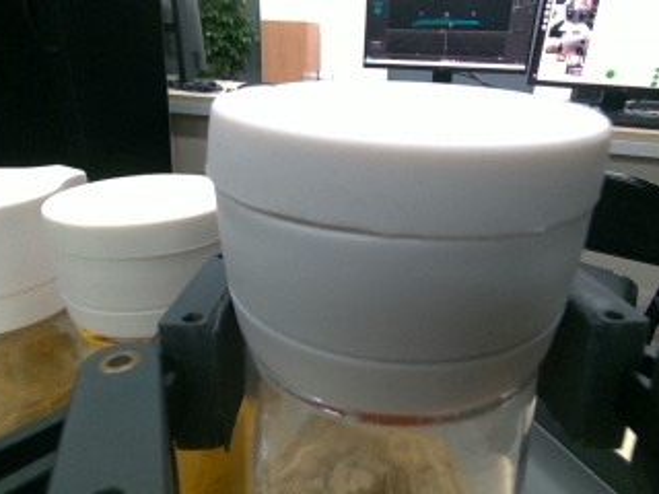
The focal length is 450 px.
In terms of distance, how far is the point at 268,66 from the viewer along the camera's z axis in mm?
3848

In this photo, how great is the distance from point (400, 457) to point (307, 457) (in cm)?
1.6

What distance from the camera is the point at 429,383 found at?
0.065 m

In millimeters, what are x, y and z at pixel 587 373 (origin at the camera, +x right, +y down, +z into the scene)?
(44, 21, 74)

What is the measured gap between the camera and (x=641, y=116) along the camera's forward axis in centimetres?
138.5

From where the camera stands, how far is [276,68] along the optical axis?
3.829 meters

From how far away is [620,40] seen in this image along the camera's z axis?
1.367 m

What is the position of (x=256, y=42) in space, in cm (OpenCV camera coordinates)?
(-63.4, -178.7, 392.1)

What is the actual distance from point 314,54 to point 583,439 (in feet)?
13.043

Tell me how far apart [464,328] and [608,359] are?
0.104 feet

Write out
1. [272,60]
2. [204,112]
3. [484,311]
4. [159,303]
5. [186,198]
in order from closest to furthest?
[484,311] < [159,303] < [186,198] < [204,112] < [272,60]

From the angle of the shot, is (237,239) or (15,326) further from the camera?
(15,326)

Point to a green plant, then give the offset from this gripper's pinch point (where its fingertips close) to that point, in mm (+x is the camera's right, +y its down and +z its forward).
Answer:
(227, 36), offset (-857, -1765, 3636)

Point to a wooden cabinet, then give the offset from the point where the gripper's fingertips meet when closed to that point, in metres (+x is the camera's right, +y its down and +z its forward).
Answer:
[289,50], offset (-0.342, -1.636, 3.610)

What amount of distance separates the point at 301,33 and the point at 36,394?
3870 millimetres

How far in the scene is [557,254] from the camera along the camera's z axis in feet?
0.198

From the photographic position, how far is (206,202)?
0.510 ft

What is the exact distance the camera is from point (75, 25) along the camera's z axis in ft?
4.225

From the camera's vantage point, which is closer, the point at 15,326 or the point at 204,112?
the point at 15,326
